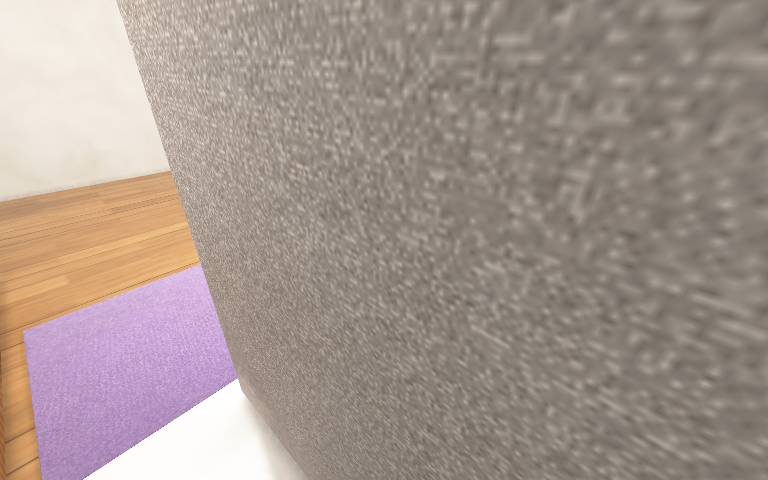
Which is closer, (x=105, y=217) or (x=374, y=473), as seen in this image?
(x=374, y=473)

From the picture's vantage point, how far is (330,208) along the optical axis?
32.4cm

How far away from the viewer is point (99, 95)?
2791 mm

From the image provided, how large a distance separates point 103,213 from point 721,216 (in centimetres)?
327.2

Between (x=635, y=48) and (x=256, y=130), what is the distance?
0.357 m

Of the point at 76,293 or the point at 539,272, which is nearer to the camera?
the point at 539,272

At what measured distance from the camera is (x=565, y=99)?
6.07 inches

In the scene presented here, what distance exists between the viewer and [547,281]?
0.193 meters

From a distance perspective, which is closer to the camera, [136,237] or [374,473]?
[374,473]

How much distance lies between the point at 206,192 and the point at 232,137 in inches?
8.09

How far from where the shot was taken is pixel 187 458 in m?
0.907

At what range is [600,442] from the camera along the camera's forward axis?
20.8 cm

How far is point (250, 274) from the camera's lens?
0.572 meters

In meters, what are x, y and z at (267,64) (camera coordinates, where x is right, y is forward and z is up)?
(-0.117, 0.310, 0.176)

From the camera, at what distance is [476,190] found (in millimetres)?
204

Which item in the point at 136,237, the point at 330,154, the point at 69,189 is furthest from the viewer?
the point at 69,189

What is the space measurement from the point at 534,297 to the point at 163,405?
1.330 m

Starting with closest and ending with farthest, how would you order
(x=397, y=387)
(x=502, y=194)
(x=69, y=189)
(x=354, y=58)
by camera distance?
(x=502, y=194)
(x=354, y=58)
(x=397, y=387)
(x=69, y=189)

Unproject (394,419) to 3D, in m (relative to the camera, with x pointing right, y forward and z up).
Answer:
(0.013, 0.392, -0.227)

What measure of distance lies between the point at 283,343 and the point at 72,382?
1150mm

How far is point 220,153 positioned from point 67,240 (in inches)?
95.74

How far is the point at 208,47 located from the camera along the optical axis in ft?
1.244

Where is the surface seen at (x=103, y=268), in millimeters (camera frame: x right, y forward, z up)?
(-1612, 1783, -164)
